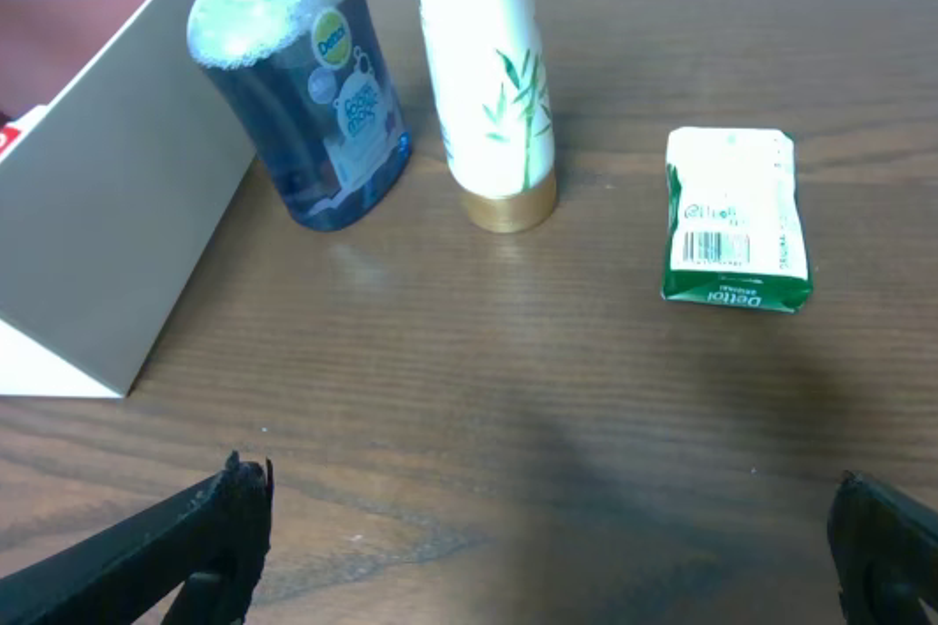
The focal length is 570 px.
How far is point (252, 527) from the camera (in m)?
0.091
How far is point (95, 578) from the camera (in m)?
0.061
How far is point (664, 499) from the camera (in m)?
0.197
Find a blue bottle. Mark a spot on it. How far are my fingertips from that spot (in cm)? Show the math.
Where the fingertips would meet: pixel (546, 515), depth ~ 9.5 cm
Blue bottle: pixel (284, 50), depth ~ 21.5 cm
Forward = object depth - fingertip depth = 21.5 - 9.5 = 12.0 cm
Right of the fingertips ~ -10.0 cm
Down from the fingertips ~ -13.2 cm
Total distance = sqrt(forward**2 + right**2 + down**2) = sqrt(12.0**2 + (-10.0)**2 + (-13.2)**2) = 20.5 cm
